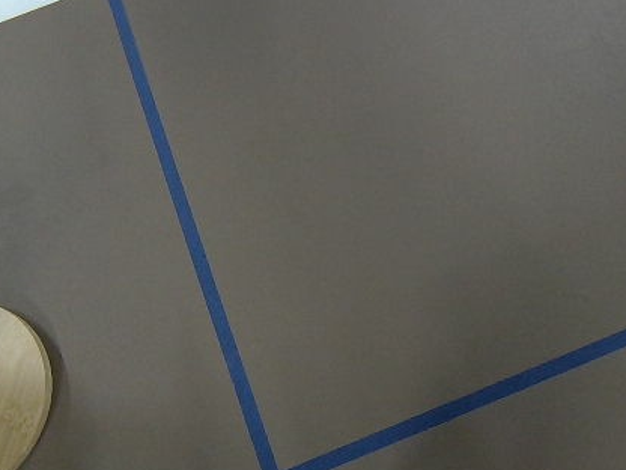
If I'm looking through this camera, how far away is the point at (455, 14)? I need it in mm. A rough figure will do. 518 millimetres.
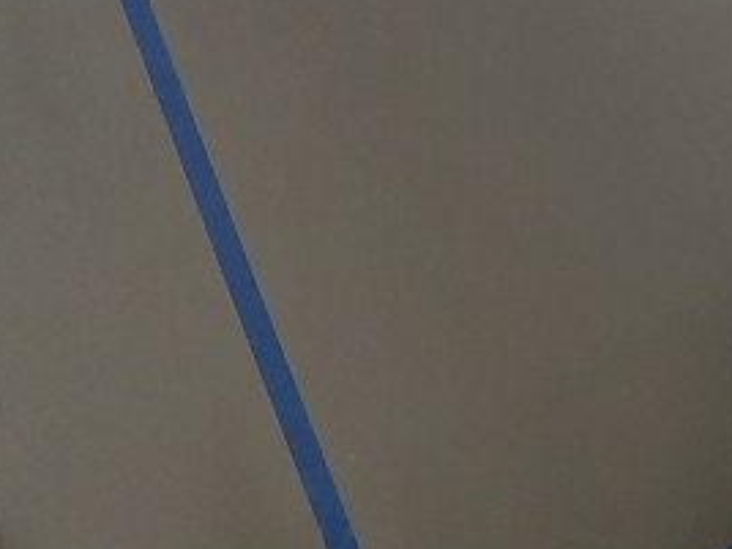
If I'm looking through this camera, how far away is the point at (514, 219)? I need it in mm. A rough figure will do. 453 millimetres.
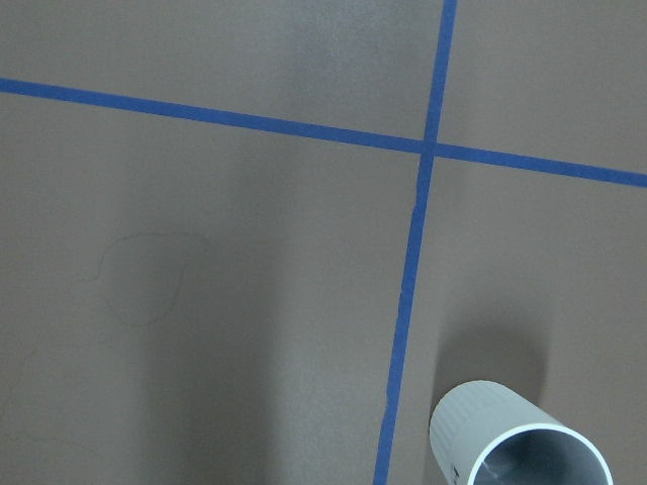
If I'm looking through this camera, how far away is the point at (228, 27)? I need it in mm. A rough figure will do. 342 millimetres.
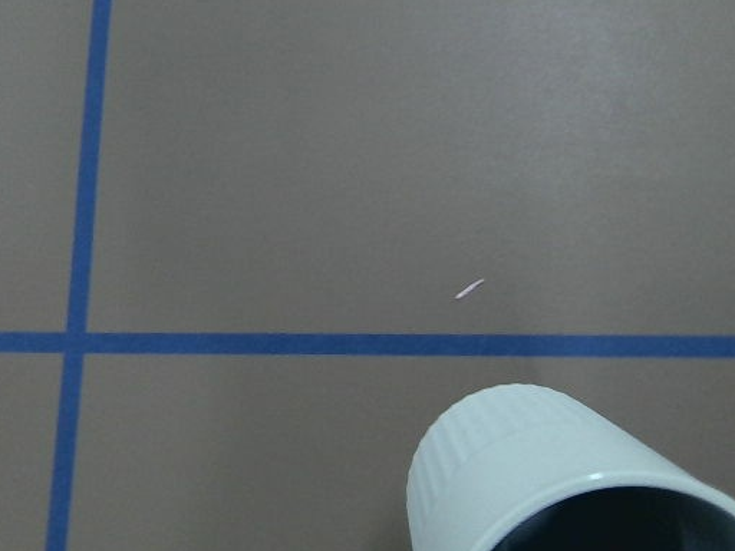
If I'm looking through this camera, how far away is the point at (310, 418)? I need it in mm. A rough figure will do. 306 millimetres.
